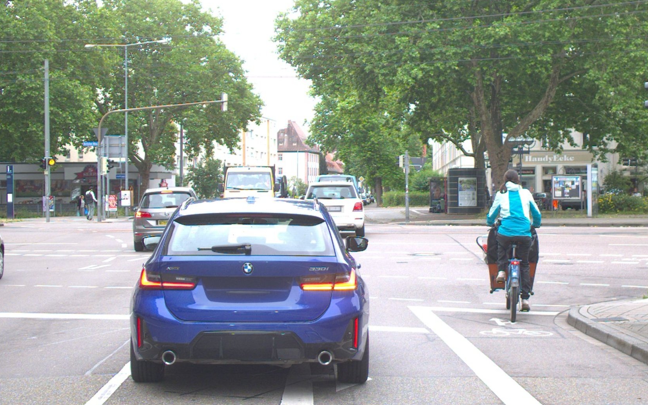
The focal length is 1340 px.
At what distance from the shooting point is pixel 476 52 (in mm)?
60030

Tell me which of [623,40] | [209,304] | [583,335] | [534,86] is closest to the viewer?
[209,304]

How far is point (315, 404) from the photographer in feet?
31.2

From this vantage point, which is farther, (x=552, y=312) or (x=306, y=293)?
(x=552, y=312)

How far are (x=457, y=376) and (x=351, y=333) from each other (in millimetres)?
2060

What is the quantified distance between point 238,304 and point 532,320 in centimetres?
722

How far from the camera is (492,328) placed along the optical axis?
1527 centimetres

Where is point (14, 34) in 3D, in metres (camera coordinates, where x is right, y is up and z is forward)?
(-17.91, 9.67, 77.85)

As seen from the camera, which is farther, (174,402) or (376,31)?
(376,31)

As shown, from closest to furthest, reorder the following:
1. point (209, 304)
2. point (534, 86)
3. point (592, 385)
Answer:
1. point (209, 304)
2. point (592, 385)
3. point (534, 86)

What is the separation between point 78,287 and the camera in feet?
70.7

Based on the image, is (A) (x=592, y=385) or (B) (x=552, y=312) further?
(B) (x=552, y=312)

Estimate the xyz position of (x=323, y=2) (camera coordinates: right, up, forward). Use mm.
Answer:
(-28, 9663, 65532)

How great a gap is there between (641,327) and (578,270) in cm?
1073

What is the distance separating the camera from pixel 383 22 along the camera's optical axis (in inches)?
2372

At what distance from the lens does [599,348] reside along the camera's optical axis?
43.3ft

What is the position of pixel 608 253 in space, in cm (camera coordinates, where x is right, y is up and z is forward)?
(613, -110, 2895)

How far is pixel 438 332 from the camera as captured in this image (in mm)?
14814

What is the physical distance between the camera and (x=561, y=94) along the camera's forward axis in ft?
216

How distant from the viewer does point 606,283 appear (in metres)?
22.5

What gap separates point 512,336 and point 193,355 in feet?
18.9

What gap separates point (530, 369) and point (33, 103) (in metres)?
71.2

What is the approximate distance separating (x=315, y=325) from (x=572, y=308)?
9.62 metres
